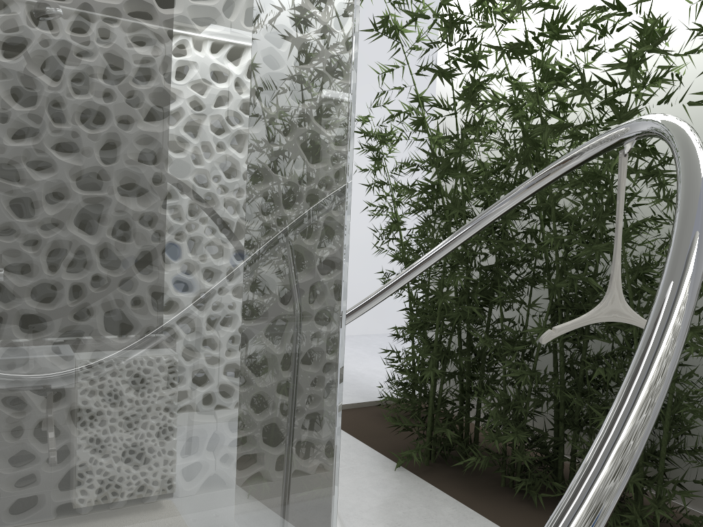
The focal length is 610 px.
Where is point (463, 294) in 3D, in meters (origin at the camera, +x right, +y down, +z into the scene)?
(0.80, 0.22, 4.37)

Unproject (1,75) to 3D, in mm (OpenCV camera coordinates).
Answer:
(-713, -383, 1238)

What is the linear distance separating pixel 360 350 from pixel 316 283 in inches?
274

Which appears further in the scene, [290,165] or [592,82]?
[592,82]

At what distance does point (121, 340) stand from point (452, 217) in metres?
3.40

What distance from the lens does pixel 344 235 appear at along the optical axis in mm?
1664

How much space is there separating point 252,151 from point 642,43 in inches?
98.0

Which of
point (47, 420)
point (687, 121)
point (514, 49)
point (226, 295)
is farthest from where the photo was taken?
point (687, 121)

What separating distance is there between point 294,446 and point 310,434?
0.17 feet

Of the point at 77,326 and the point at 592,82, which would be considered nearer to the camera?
the point at 77,326

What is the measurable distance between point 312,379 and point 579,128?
305 centimetres

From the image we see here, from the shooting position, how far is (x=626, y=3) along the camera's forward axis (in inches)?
167

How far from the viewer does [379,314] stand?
10.0 metres

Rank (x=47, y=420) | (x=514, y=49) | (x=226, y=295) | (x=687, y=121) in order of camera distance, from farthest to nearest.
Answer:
1. (x=687, y=121)
2. (x=514, y=49)
3. (x=226, y=295)
4. (x=47, y=420)

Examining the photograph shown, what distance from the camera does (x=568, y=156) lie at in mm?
1973

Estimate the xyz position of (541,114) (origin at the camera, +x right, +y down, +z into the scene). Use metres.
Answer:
(1.07, -0.83, 3.42)

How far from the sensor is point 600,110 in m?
3.35

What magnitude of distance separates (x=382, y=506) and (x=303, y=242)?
8.32 ft

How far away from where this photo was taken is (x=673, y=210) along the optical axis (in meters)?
3.92

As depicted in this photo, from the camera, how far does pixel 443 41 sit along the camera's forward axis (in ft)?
11.6

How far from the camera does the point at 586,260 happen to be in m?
3.67

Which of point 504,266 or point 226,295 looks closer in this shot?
point 226,295

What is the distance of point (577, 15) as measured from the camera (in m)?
4.60
